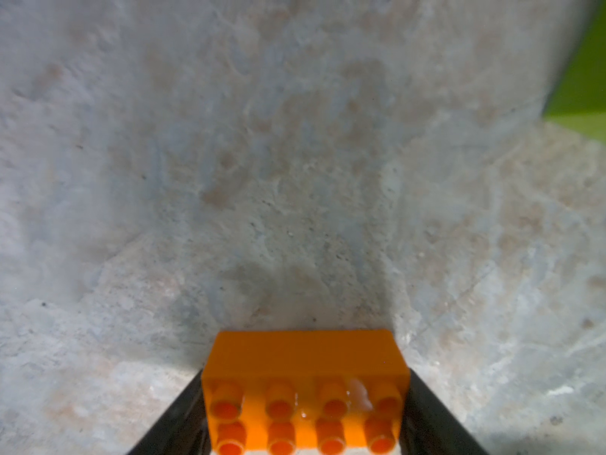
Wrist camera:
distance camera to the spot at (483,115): 0.077 meters
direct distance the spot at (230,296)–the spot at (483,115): 0.098 meters
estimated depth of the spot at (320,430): 0.078 meters
